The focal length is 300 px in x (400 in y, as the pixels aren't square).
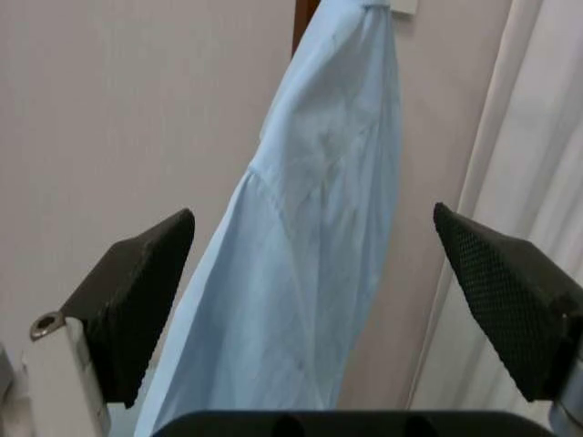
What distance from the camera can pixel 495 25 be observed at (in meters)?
0.554

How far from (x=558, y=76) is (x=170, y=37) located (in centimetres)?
62.1

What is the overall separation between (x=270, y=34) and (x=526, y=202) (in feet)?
1.642

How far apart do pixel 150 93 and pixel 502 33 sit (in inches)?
25.40

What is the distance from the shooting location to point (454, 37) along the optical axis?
1.788ft

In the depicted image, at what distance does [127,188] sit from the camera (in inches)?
18.78

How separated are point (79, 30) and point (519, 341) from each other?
0.528 meters

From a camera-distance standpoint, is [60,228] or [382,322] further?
[382,322]

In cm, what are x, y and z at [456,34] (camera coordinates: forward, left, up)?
(54.4, -31.5, 26.1)

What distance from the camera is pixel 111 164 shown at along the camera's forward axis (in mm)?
461

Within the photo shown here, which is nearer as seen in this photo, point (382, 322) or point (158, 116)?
point (158, 116)

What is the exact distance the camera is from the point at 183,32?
0.438 meters

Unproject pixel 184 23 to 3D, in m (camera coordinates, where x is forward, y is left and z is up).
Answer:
(0.435, 0.154, 0.220)

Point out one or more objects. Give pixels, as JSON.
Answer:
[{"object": "shirt", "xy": [301, 237]}]

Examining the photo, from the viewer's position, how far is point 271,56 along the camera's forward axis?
482 millimetres

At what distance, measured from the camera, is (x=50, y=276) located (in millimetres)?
485

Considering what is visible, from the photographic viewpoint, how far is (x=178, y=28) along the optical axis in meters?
0.435
